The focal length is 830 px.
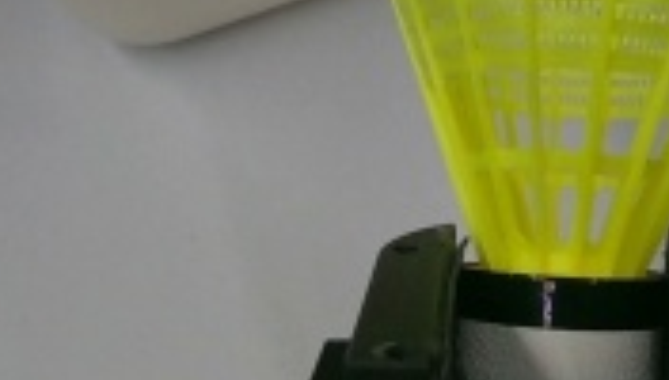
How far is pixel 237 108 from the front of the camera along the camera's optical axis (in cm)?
27.4

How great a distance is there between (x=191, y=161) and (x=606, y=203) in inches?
7.98

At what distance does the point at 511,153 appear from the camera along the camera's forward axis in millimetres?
78

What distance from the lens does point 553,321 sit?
0.079 metres

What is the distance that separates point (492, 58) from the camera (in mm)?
75

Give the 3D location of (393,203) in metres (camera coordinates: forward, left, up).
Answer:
(0.247, -0.018, -0.004)

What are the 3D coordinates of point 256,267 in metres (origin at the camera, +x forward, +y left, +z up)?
(0.248, 0.022, -0.023)

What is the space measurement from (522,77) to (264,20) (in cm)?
22.2

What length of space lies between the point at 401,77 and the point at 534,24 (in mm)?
195

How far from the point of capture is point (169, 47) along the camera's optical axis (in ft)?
0.954

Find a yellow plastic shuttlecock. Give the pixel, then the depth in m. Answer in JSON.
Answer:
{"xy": [598, 20], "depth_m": 0.071}

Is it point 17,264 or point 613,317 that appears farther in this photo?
point 17,264

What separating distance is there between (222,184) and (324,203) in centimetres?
3.3

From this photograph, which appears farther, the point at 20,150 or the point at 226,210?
the point at 20,150

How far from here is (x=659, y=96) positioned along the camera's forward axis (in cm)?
7.1

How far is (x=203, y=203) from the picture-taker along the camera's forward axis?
26.1 cm

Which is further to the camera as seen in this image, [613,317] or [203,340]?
[203,340]

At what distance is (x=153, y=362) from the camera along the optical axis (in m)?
0.242
